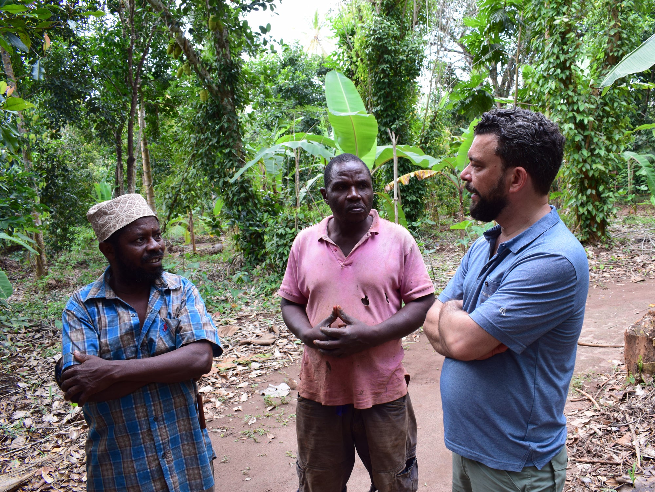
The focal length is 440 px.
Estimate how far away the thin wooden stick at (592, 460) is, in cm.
267.4
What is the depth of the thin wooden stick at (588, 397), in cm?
339.8
